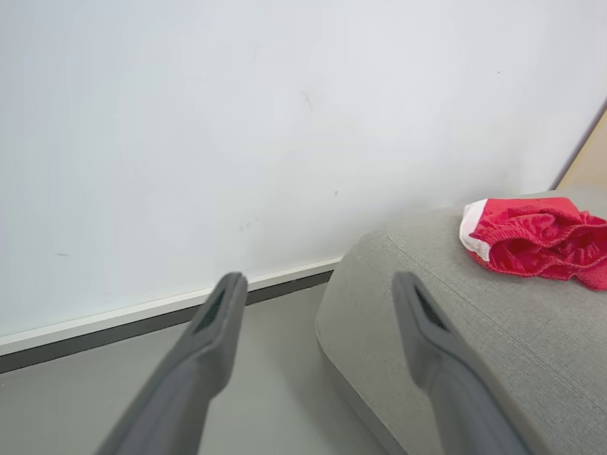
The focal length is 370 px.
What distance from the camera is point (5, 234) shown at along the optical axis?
1.449ft

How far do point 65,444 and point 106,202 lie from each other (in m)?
0.34

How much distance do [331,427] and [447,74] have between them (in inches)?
28.28

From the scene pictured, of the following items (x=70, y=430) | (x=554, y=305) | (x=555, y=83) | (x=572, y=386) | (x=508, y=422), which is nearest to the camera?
(x=508, y=422)

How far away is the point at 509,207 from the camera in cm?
48.3

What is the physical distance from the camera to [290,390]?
62.9 cm

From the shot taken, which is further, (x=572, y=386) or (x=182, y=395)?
(x=572, y=386)

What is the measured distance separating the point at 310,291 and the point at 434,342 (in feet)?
2.67

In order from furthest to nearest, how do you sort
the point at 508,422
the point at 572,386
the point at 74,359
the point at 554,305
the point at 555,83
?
1. the point at 555,83
2. the point at 74,359
3. the point at 554,305
4. the point at 572,386
5. the point at 508,422

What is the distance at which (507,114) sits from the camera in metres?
0.99

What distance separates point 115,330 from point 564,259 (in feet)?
2.24

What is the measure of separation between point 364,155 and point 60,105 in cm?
52.1

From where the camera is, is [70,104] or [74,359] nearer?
[70,104]

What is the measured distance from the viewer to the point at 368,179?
796 mm

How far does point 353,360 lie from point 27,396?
484 mm

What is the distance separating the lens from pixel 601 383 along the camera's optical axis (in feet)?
1.09

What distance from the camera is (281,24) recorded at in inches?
20.05

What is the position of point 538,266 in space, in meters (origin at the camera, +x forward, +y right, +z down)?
(0.421, 0.280, 0.046)

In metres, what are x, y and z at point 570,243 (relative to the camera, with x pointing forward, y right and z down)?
(0.442, 0.335, 0.019)

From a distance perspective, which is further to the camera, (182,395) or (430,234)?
(430,234)

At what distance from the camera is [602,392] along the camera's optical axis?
32.6cm

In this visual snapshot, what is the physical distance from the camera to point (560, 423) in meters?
0.33

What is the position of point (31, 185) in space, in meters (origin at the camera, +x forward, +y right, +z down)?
(0.432, -0.323, -0.050)
